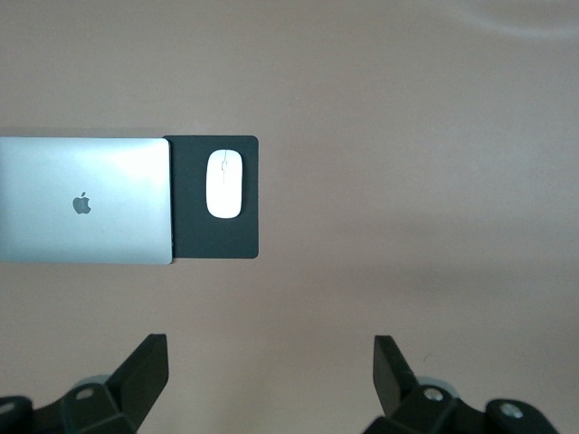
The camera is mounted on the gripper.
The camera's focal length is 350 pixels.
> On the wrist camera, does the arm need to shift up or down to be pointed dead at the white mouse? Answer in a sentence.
In the camera picture, the jaws need to travel toward the white mouse by going up.
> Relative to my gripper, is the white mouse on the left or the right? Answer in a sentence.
Relative to the gripper, the white mouse is on the left.
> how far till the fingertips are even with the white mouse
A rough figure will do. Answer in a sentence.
The approach depth from the fingertips to the white mouse is about 421 mm.
